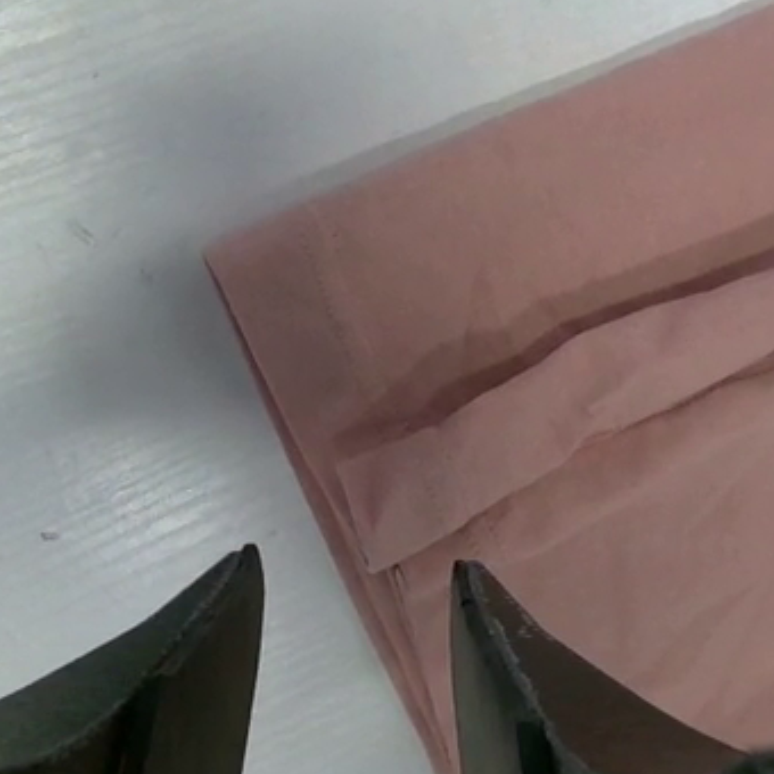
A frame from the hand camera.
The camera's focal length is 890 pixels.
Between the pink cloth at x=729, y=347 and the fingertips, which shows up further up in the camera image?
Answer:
The pink cloth at x=729, y=347
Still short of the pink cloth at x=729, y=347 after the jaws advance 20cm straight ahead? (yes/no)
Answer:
No
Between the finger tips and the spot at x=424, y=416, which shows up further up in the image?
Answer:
The spot at x=424, y=416
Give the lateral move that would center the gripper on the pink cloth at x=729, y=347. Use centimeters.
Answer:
Right 9.3cm
